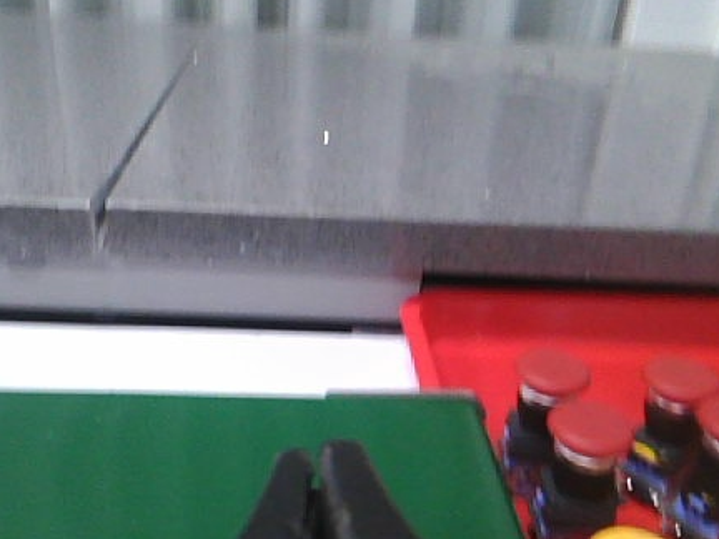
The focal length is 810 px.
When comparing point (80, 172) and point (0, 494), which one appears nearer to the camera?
point (0, 494)

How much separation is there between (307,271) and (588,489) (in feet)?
0.797

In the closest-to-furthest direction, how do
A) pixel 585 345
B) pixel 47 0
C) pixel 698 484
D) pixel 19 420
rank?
pixel 19 420 → pixel 698 484 → pixel 585 345 → pixel 47 0

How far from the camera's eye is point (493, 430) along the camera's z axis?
48.7 centimetres

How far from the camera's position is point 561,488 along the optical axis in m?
0.379

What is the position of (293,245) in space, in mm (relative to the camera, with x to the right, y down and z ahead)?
(-43, -16, 530)

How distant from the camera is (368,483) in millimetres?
99

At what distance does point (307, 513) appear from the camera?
0.092 m

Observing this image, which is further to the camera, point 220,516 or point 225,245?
point 225,245

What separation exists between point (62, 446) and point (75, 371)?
17.8 centimetres

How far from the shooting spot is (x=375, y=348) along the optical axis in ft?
1.836

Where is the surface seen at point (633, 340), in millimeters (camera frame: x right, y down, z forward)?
(187, 49, 569)

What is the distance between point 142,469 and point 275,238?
8.75 inches

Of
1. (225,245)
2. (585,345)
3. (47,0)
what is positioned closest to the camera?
(225,245)

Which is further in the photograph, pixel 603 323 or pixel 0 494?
pixel 603 323

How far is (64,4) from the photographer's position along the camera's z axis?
100.2cm

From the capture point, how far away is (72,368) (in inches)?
20.25

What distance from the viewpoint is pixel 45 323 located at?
56.4 centimetres

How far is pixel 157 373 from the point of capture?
1.693 feet

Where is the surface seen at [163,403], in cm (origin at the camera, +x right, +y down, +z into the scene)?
(-9.0, 6.2, 37.2)

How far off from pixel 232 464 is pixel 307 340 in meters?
0.225

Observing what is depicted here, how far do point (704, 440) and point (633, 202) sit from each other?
22.4 centimetres

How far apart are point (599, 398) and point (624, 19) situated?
2.234 ft
